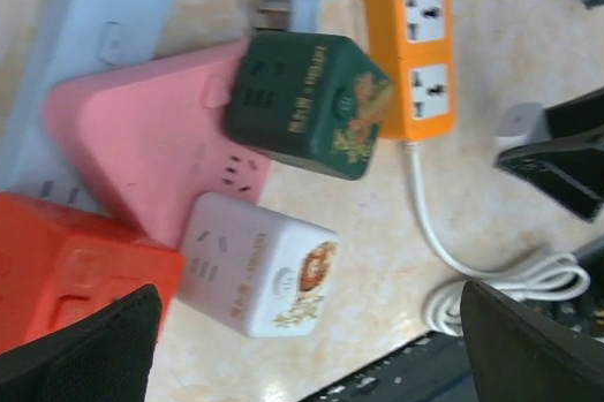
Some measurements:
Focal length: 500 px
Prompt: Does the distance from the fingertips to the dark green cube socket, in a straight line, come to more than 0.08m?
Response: Yes

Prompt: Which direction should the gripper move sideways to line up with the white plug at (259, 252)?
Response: Left

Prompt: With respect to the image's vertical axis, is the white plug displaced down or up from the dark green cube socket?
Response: Down

